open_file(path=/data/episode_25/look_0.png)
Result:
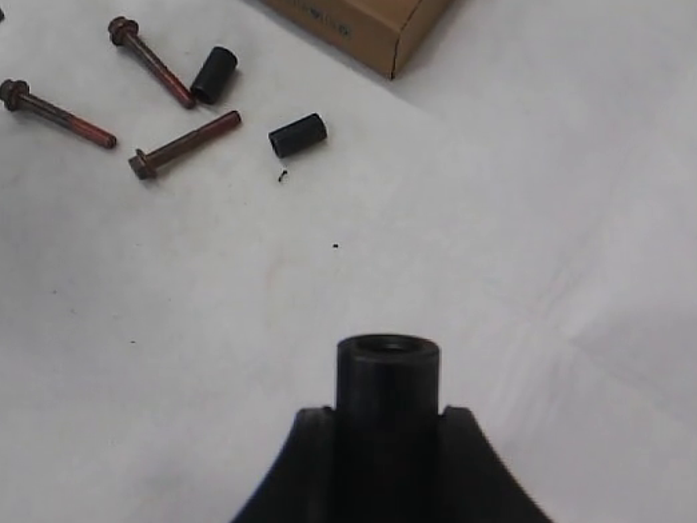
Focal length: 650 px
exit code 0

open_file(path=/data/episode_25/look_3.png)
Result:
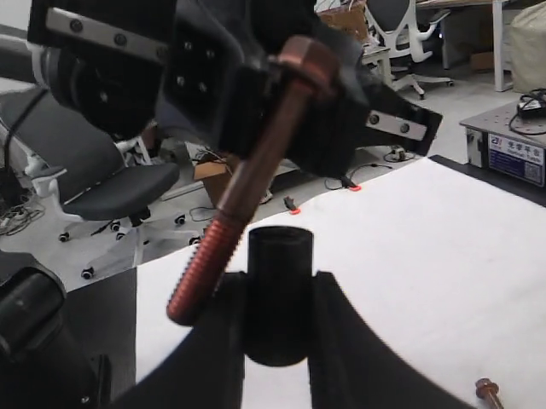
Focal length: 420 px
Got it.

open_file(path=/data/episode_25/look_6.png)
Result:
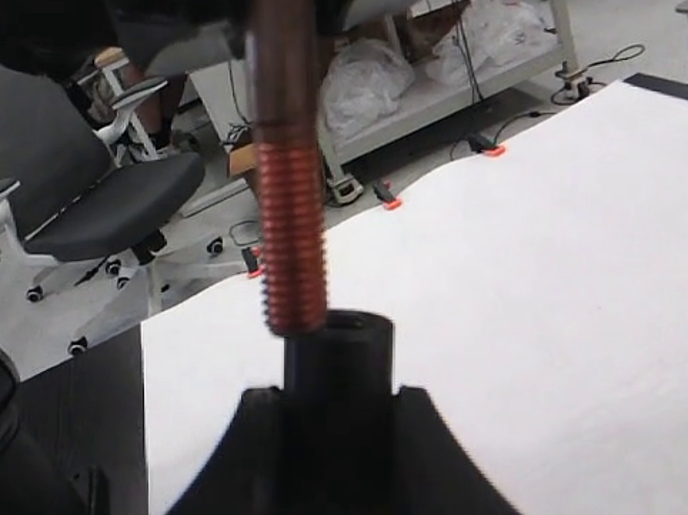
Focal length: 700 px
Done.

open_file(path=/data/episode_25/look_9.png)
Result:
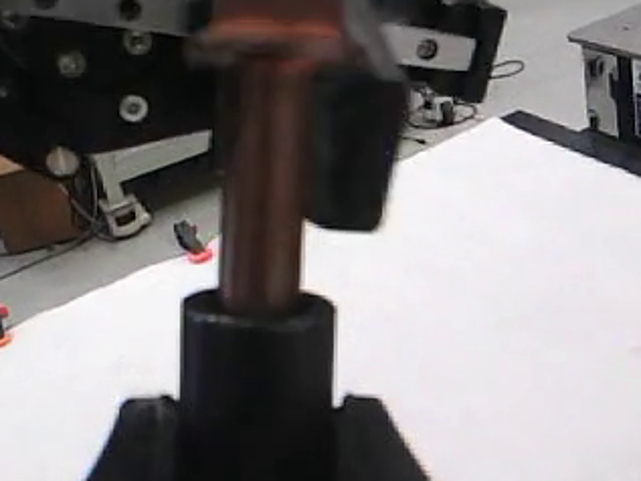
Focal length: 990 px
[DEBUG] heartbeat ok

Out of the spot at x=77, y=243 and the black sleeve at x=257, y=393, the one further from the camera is the spot at x=77, y=243.
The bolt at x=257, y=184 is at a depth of 109 mm.
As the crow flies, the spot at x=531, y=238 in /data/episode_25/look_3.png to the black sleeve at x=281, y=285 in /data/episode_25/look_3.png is 546 mm.
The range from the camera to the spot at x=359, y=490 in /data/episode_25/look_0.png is 106 mm.
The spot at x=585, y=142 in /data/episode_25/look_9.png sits 814 mm from the camera.
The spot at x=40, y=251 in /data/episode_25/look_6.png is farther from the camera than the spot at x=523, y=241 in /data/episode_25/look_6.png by 1437 mm.
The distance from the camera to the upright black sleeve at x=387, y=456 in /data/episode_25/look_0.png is 105 mm.
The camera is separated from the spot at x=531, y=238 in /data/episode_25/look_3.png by 544 mm.
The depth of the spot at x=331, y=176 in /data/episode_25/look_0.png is 412 mm.
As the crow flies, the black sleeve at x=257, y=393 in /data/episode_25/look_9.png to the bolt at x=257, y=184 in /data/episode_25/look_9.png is 23 mm.
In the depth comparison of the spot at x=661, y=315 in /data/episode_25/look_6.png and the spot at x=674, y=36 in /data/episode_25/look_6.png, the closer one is the spot at x=661, y=315 in /data/episode_25/look_6.png.
